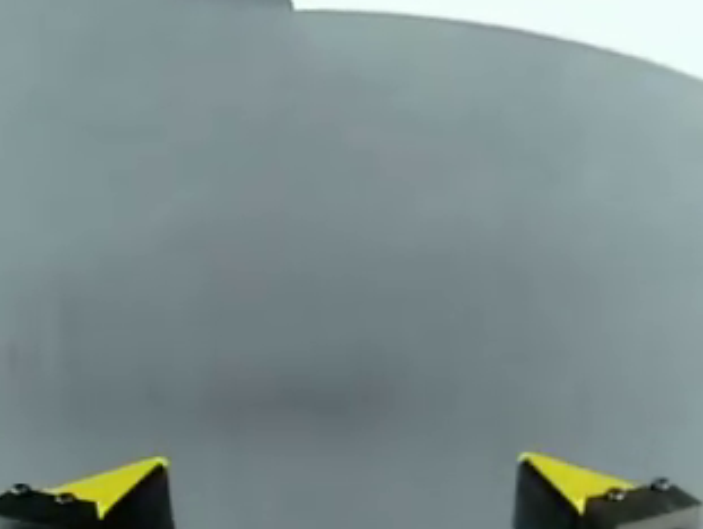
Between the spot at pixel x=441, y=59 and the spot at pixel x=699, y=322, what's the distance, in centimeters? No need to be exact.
Estimated: 26 centimetres.
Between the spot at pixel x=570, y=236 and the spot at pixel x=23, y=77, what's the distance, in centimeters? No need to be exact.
Estimated: 43 centimetres.
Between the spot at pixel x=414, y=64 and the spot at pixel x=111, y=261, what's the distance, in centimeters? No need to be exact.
Estimated: 24 centimetres.
